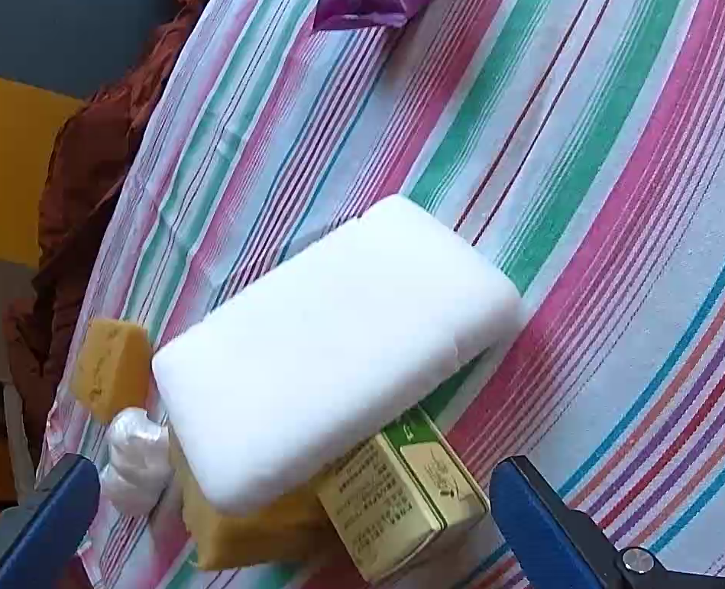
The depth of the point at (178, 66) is 0.324 metres.
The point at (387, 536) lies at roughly 0.111 metres from the camera.
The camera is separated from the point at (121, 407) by 0.267 metres.
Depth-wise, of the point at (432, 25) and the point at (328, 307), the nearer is the point at (328, 307).
